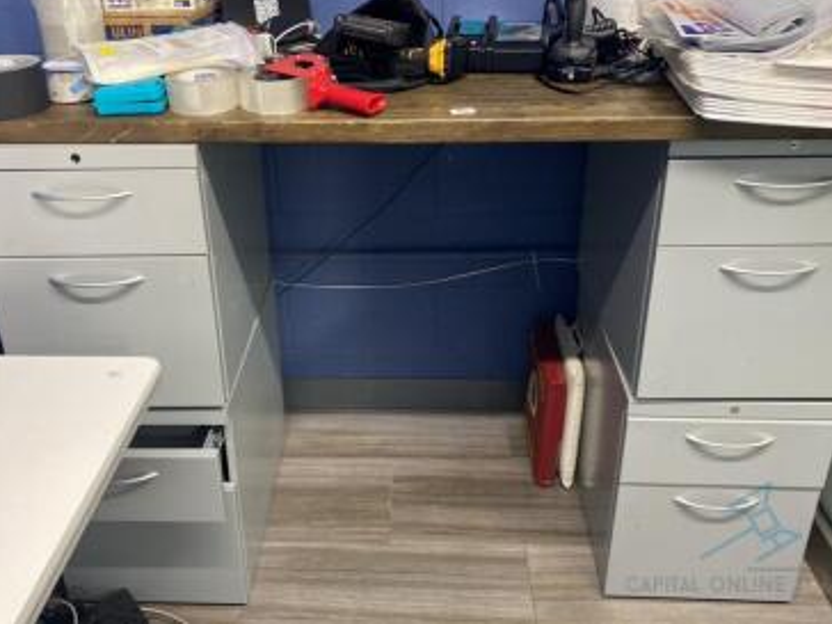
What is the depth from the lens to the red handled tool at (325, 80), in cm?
127.9
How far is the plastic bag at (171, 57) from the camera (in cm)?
136.6
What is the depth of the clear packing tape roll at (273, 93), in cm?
126.9
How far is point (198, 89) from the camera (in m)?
1.28
